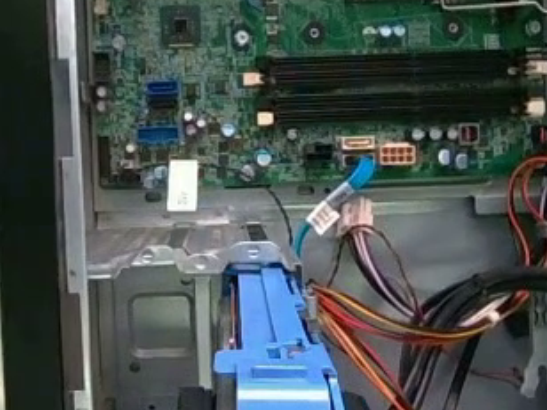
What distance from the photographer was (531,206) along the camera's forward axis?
377mm

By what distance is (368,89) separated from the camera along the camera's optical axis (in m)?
0.38

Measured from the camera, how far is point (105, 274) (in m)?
0.24

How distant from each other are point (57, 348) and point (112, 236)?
0.11 metres

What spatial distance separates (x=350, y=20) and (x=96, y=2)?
137 mm

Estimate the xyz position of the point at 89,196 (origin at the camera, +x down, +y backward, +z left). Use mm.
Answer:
(-5, -365, 97)

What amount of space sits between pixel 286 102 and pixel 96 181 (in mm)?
110

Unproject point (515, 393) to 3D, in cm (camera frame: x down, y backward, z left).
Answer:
(10.6, -41.6, -13.6)

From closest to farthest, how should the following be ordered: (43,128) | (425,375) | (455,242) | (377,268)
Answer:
(43,128) < (425,375) < (377,268) < (455,242)

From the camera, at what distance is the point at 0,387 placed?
1.301 ft

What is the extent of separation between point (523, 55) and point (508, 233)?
0.10 m

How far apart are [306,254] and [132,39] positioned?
0.15m

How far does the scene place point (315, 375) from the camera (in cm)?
14.2

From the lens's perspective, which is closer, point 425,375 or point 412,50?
point 425,375

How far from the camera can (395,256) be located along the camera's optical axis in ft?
1.31

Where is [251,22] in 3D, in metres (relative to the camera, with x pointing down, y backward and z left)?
(-0.099, -0.372, 0.012)

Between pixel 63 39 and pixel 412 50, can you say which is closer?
pixel 63 39

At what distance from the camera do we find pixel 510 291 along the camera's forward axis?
346 mm

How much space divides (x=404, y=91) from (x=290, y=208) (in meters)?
0.09

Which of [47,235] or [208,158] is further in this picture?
[208,158]

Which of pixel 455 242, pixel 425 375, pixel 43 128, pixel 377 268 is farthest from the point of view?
pixel 455 242

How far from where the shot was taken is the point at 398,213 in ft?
1.30

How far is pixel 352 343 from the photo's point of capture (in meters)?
0.35
